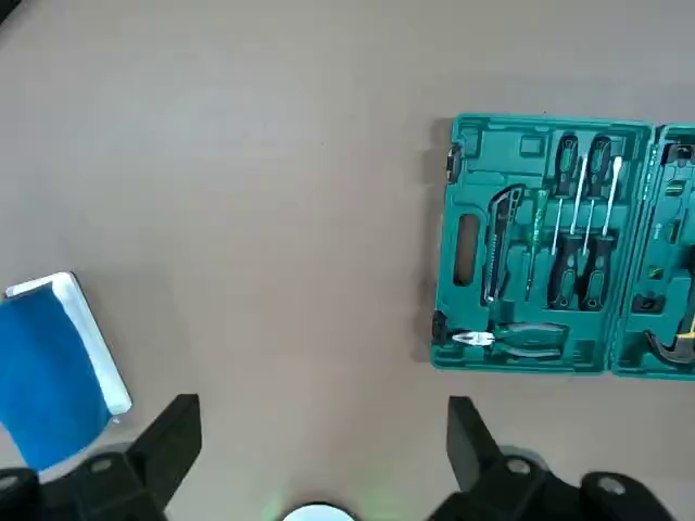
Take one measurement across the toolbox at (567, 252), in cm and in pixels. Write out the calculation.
True span: about 35.3 cm
Opposite edges: (562, 371), (573, 119)
Apparent span = sqrt((573 - 562)^2 + (371 - 119)^2) = 252 px
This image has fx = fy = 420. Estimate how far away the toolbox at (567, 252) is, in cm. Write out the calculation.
Distance = focal length * true span / apparent span = 420 * 35.3 / 252 = 58.8 cm
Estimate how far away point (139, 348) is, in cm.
65.5
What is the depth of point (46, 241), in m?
0.618
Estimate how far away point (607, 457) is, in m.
0.679
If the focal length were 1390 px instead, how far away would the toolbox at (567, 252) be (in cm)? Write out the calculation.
Distance = focal length * true span / apparent span = 1390 * 35.3 / 252 = 194.7 cm
